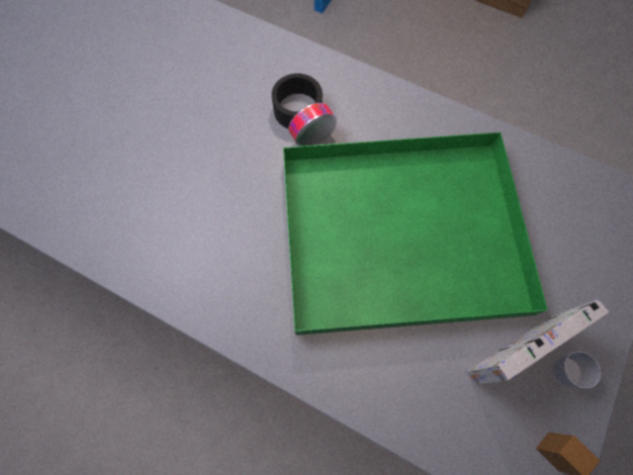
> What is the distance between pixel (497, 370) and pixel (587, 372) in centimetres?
20.3
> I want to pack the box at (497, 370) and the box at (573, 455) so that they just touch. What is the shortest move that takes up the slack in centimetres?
11.0
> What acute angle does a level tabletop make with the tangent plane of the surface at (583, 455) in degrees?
0
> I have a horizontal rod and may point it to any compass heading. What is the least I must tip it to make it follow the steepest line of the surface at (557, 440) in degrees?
90
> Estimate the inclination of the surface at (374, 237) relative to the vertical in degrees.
90
